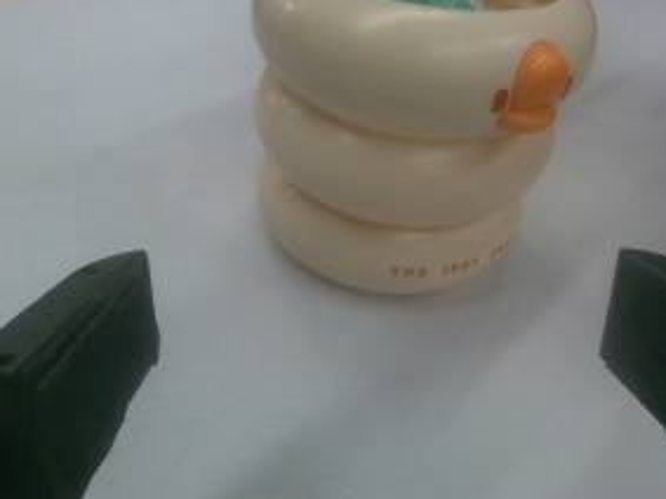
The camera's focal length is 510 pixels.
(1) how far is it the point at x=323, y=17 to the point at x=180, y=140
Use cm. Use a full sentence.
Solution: Measured point to point, the point at x=323, y=17 and the point at x=180, y=140 are 13.9 centimeters apart.
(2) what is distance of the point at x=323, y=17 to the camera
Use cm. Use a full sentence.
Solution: In this image, the depth of the point at x=323, y=17 is roughly 12.4 centimeters.
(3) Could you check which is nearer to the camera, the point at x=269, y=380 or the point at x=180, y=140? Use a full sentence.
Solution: In the depth comparison of the point at x=269, y=380 and the point at x=180, y=140, the closer one is the point at x=269, y=380.
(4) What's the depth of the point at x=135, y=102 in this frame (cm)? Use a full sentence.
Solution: The point at x=135, y=102 has a depth from the camera of 26.2 centimeters.
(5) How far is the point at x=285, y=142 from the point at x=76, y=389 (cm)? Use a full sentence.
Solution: The point at x=285, y=142 and the point at x=76, y=389 sit about 10.4 centimeters from each other.
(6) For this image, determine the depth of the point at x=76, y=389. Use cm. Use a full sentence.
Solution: From the viewpoint of this photo, the point at x=76, y=389 is 6.5 centimeters away.
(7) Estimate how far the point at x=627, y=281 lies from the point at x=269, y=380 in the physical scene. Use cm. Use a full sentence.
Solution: The point at x=269, y=380 and the point at x=627, y=281 are 10.9 centimeters apart.
